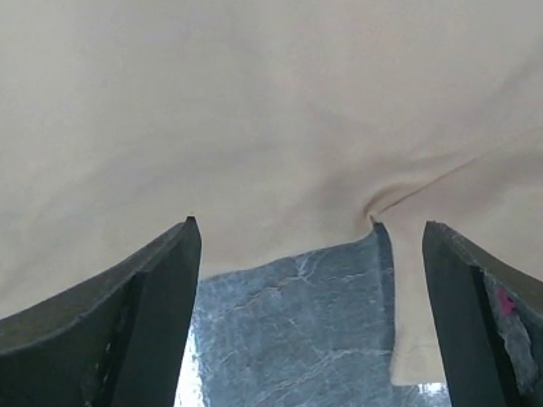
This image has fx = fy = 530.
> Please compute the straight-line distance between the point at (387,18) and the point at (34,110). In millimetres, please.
197
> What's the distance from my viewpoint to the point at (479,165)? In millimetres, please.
268
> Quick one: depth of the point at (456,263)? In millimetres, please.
114
